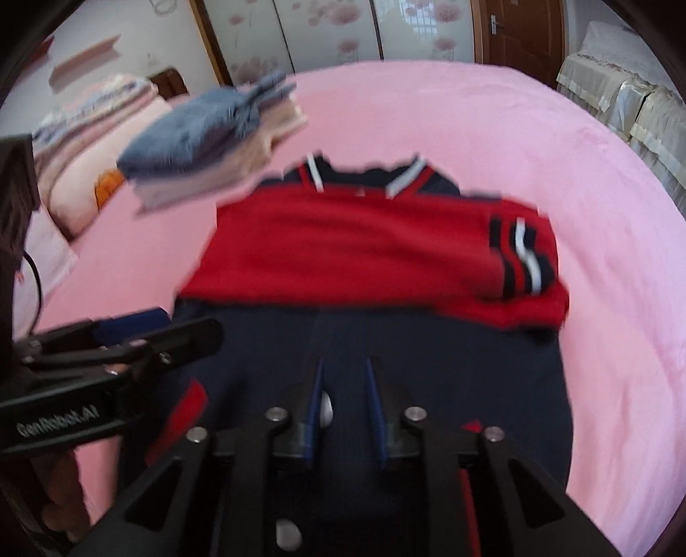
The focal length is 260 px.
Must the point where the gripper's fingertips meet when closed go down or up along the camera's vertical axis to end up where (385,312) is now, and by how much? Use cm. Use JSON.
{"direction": "up", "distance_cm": 2.6}

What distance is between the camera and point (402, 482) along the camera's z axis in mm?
103

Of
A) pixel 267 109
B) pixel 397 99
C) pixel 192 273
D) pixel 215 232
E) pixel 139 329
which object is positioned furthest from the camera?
pixel 397 99

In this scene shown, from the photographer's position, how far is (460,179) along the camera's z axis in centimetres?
23.6

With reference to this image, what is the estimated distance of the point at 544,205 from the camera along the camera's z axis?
0.645 ft

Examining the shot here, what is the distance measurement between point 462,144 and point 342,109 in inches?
11.23

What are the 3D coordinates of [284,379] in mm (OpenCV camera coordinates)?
(-35, 50, 146)

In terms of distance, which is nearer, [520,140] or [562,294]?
[562,294]

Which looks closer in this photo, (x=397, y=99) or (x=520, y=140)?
(x=520, y=140)

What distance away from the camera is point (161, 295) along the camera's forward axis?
219 mm

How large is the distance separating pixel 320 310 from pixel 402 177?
158 millimetres

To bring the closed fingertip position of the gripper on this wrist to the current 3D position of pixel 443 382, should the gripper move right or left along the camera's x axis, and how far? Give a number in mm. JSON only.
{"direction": "right", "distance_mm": 52}

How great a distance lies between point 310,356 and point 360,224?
0.324ft

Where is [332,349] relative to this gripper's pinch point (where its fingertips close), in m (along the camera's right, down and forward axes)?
(-0.008, -0.004, 0.023)

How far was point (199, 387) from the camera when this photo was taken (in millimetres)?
150

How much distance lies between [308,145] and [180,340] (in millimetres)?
351

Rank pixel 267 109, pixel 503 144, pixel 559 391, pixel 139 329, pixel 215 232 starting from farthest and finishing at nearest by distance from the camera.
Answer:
pixel 267 109, pixel 503 144, pixel 215 232, pixel 139 329, pixel 559 391

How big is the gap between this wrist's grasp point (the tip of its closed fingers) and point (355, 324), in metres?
0.04

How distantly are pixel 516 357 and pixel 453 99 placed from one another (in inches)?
21.34

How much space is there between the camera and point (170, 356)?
0.10m

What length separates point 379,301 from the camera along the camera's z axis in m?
0.17

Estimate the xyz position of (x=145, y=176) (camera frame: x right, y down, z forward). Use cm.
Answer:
(-32.9, -19.7, 30.9)

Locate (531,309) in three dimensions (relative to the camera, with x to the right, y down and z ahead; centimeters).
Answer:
(11.5, 0.9, 13.0)

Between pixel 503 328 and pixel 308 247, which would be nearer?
pixel 503 328

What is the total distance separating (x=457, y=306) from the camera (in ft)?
0.50

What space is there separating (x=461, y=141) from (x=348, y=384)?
336 millimetres

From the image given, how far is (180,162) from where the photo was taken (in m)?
0.29
